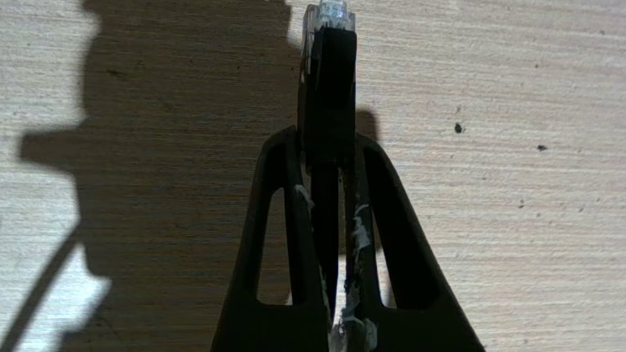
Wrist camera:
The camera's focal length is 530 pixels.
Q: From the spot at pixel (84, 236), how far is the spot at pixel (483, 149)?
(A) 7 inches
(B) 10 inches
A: (A)
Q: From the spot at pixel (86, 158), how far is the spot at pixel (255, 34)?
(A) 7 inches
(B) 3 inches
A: (B)
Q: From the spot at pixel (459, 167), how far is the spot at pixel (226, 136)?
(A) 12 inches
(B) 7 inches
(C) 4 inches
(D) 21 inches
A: (C)
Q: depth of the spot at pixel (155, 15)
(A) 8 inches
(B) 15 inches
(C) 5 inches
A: (A)
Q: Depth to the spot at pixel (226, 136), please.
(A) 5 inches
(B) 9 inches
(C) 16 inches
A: (B)
